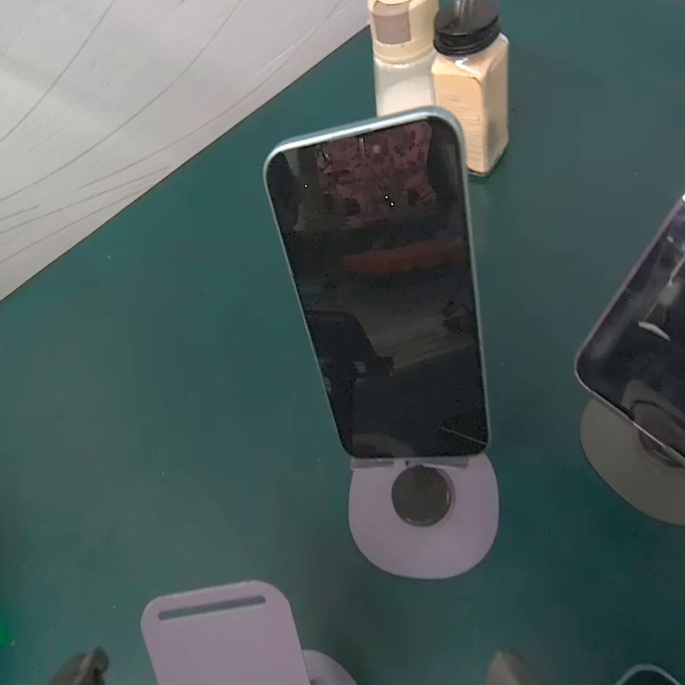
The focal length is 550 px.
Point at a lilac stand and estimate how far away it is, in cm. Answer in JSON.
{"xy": [431, 552], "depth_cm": 29.6}
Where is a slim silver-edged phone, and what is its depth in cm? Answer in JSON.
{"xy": [366, 188], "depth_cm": 19.5}
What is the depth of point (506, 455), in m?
0.312
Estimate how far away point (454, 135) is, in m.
0.179
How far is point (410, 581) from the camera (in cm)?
29.3
